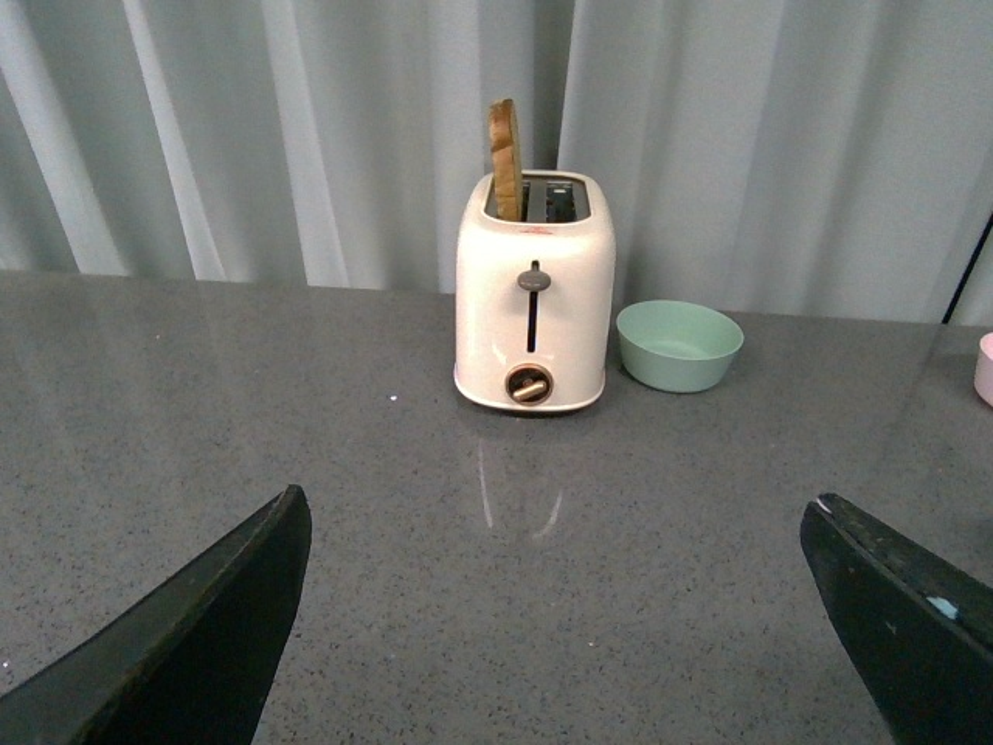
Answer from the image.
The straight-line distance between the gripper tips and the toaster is 36.2 cm.
